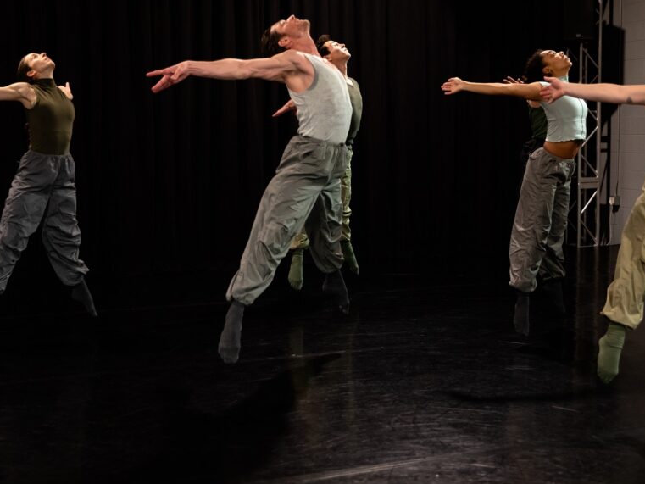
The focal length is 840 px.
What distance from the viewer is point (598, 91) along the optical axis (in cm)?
304

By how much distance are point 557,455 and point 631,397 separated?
0.69m

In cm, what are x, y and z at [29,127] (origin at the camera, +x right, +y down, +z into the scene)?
(-154, -60, 445)

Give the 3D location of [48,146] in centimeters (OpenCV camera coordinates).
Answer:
(-143, -50, 443)

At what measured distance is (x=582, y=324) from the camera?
169 inches

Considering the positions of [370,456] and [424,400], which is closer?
[370,456]

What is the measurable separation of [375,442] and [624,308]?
1135mm

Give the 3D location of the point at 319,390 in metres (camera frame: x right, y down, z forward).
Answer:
(-0.01, 0.58, 3.27)

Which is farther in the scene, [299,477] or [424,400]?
[424,400]

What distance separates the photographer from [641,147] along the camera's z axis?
23.8ft

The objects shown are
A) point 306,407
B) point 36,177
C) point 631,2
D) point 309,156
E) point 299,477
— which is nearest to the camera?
point 299,477

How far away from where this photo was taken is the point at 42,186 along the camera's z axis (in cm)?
440

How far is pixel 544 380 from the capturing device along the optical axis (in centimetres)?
335

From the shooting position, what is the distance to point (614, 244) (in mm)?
7543

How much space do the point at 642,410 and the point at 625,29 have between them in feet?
17.5

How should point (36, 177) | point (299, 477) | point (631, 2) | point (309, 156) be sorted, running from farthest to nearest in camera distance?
point (631, 2), point (36, 177), point (309, 156), point (299, 477)

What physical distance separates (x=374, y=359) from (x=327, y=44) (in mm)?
2336

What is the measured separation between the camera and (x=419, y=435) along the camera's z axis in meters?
2.76

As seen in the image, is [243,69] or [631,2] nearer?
[243,69]

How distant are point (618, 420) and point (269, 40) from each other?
7.40 feet

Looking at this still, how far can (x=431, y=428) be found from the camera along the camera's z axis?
282 centimetres

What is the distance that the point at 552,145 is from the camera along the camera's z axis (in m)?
4.13

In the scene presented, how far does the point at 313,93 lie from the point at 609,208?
480cm
